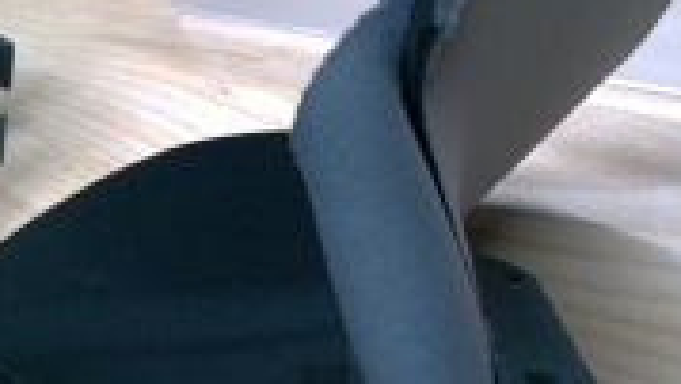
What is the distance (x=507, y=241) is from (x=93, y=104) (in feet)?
0.712

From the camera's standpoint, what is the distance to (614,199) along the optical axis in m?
0.219

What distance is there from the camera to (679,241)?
7.96 inches

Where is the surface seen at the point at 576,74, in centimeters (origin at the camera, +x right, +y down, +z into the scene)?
(4.6, -2.3, 16.4)

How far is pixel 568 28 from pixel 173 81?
24.4 cm

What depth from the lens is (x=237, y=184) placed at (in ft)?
0.759

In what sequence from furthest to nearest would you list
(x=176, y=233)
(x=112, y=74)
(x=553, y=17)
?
(x=112, y=74) → (x=176, y=233) → (x=553, y=17)

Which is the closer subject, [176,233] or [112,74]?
[176,233]

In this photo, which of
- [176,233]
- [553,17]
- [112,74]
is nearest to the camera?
[553,17]

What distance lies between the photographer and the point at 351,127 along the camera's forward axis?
0.266ft

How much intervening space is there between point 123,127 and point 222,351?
6.66 inches

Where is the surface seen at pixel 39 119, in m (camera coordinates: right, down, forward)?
(-0.133, -0.031, 0.379)

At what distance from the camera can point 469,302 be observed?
3.04 inches

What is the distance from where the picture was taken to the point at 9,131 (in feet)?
1.256

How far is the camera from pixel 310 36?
341mm

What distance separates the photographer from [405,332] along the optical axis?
74mm

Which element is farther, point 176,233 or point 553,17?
point 176,233

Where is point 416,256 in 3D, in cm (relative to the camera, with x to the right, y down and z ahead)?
(0.7, 0.6, 7.6)

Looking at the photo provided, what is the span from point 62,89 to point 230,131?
4.69 inches

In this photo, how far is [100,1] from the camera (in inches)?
17.59

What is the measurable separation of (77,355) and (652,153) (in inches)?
6.27
